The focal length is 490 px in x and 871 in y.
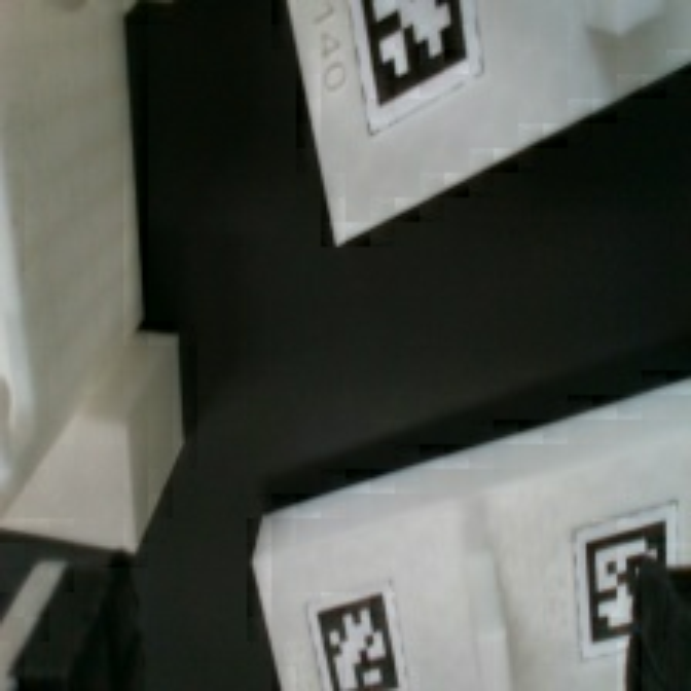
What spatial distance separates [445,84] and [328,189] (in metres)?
0.029

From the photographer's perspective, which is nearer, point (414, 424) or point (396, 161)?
point (396, 161)

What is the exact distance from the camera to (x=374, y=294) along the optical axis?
0.437 ft

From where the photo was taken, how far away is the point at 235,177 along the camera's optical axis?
129 mm

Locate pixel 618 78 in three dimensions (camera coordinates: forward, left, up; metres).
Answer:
(0.103, -0.056, 0.031)

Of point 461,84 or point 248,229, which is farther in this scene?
point 248,229

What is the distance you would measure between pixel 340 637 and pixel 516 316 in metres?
0.072

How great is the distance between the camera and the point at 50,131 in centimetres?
10.0

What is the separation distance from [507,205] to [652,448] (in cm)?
5.0

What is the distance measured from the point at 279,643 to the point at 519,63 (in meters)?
0.110

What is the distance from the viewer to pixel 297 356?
5.49 inches

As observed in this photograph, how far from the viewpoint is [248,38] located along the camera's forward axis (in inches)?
4.78

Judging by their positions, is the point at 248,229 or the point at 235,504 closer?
the point at 248,229

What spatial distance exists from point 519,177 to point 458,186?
0.015 meters

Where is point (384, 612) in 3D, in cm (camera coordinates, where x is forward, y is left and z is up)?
(14.1, -1.0, -4.4)

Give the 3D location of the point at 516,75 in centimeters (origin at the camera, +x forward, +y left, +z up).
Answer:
(10.5, -3.6, 3.2)

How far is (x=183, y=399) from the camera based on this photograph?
0.477 feet

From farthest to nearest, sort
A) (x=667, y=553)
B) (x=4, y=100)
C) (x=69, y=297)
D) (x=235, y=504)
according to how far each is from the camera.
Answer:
(x=235, y=504)
(x=667, y=553)
(x=69, y=297)
(x=4, y=100)

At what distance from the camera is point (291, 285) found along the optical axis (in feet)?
0.442

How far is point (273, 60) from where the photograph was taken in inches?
4.80

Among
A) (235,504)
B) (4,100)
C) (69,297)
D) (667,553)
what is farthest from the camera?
(235,504)

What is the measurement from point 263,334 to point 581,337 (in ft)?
0.285

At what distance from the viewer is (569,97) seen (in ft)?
0.343
